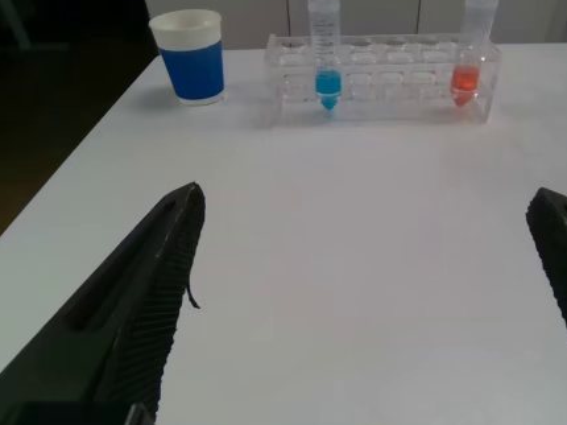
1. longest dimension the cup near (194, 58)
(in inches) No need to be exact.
4 inches
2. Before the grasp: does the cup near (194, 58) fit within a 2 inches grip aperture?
No
